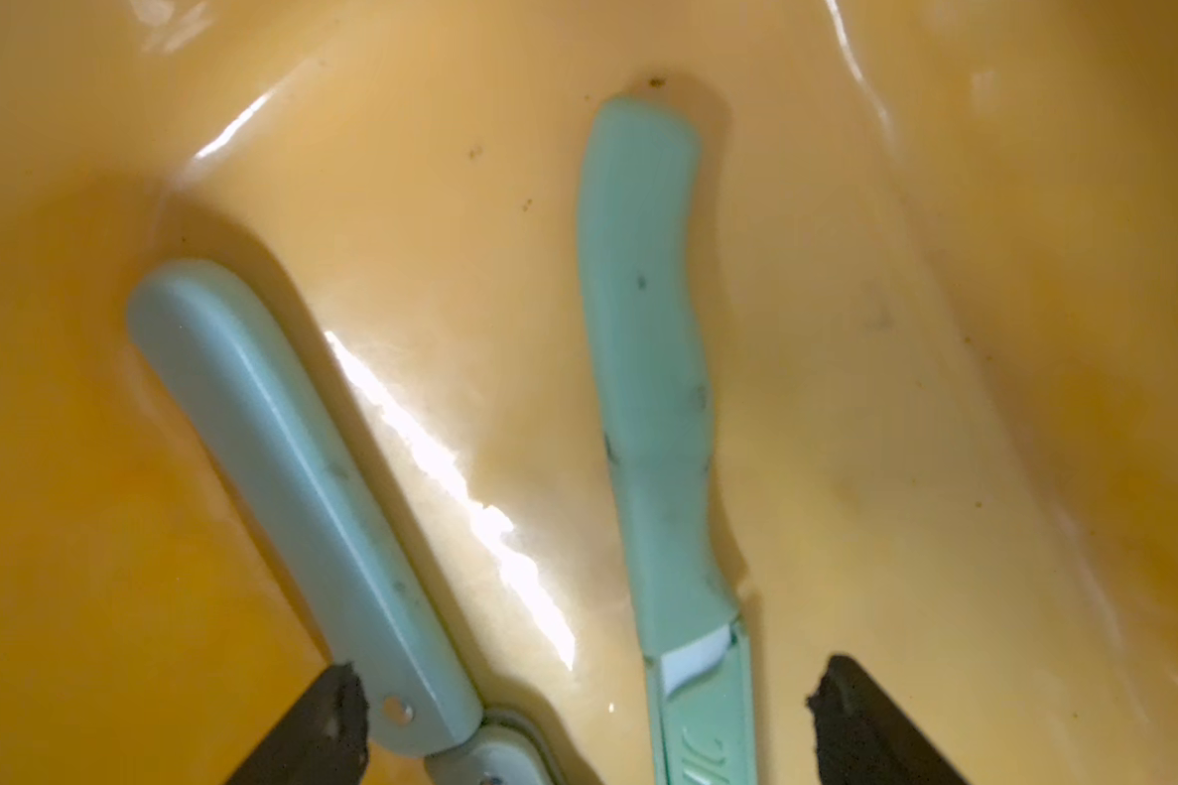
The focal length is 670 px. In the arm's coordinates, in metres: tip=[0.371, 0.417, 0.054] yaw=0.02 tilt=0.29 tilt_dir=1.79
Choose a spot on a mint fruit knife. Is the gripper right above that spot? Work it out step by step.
Mint fruit knife: pixel (652, 381)
Spot straight below the gripper: (593, 579)
Error right in the picture ≈ 0.011 m
Error up in the picture ≈ 0.039 m
Picture right, in the arm's axes = (cos(yaw), sin(yaw)) = (cos(0.02), sin(0.02)) = (1.000, 0.020)
Picture up, in the arm's axes = (-sin(yaw), cos(yaw)) = (-0.020, 1.000)
Move = error right × picture right + error up × picture up = 0.011 × (1.000, 0.020) + 0.039 × (-0.020, 1.000) = (0.010, 0.039) m
Target = tip + move = (0.371, 0.417) + (0.010, 0.039) = (0.381, 0.456) m
Length of the move = √(0.010² + 0.039²) = 0.040 m
Lined up (within 0.02 m)? 0.040 ≥ 0.02, so no
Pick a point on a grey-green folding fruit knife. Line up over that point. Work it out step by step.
Grey-green folding fruit knife: pixel (297, 493)
Spot straight below the gripper: (593, 579)
Error right in the picture ≈ -0.052 m
Error up in the picture ≈ 0.018 m
Picture right, in the arm's axes = (cos(yaw), sin(yaw)) = (cos(0.02), sin(0.02)) = (1.000, 0.020)
Picture up, in the arm's axes = (-sin(yaw), cos(yaw)) = (-0.020, 1.000)
Move = error right × picture right + error up × picture up = -0.052 × (1.000, 0.020) + 0.018 × (-0.020, 1.000) = (-0.052, 0.017) m
Target = tip + move = (0.371, 0.417) + (-0.052, 0.017) = (0.319, 0.434) m
Length of the move = √((-0.052)² + 0.017²) = 0.055 m
Lined up before the move (within 0.02 m)? 0.055 ≥ 0.02, so no
